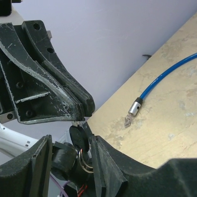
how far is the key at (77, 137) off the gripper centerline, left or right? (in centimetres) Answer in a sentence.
Compared with the fingertips, the key at (77, 137) sits off to the side by 0.5 cm right.
